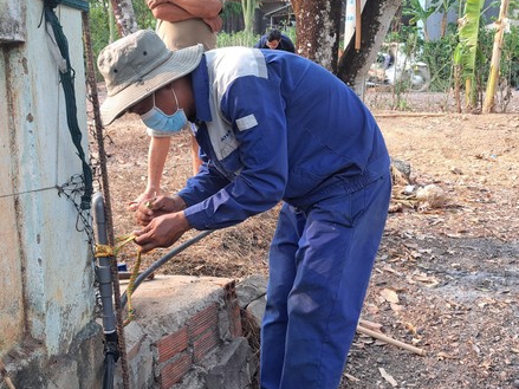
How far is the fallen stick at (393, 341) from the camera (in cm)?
381.6
